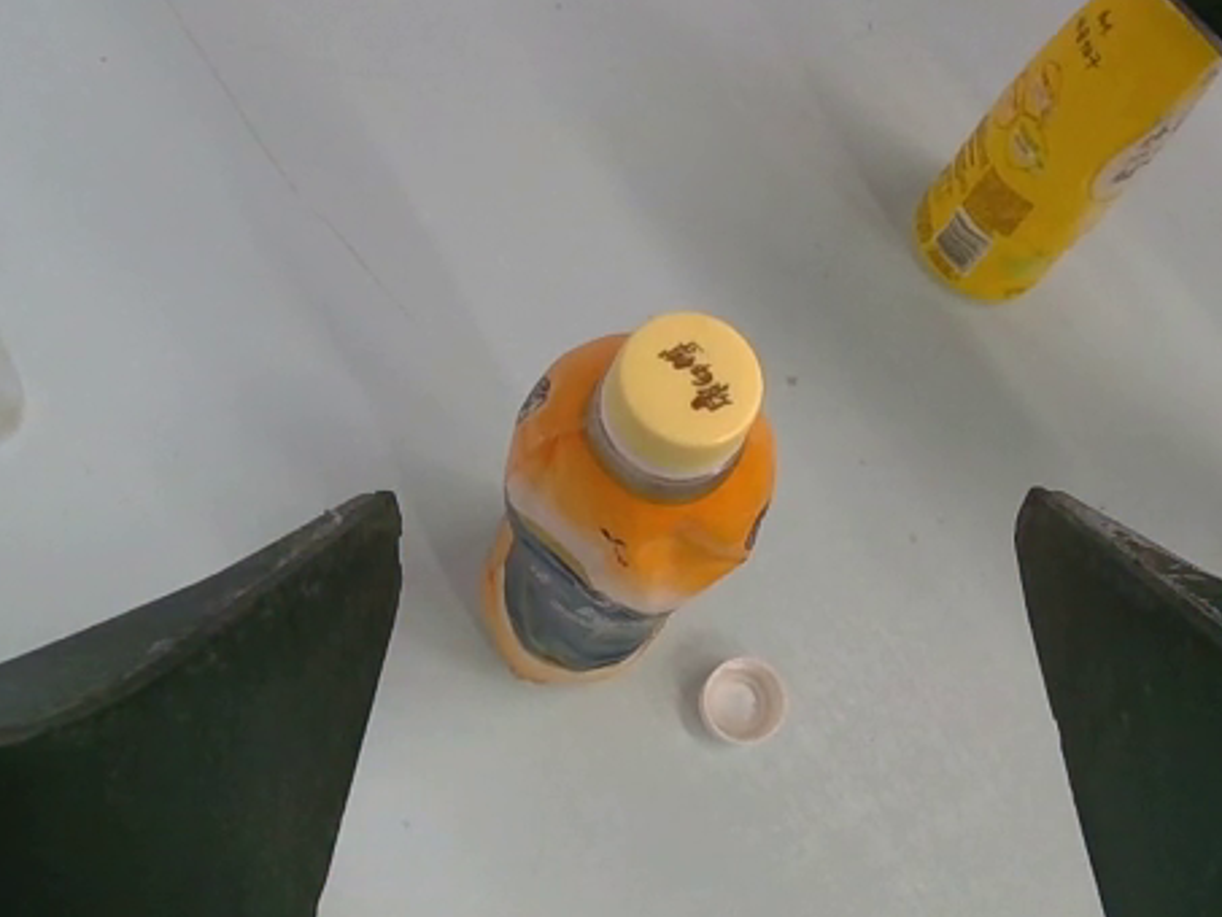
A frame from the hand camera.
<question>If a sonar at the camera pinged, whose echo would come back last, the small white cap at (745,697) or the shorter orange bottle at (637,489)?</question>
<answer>The small white cap.</answer>
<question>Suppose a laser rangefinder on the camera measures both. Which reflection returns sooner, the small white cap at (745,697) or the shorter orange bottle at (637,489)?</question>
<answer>The shorter orange bottle.</answer>
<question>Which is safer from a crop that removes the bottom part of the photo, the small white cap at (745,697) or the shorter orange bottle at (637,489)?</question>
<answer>The shorter orange bottle.</answer>
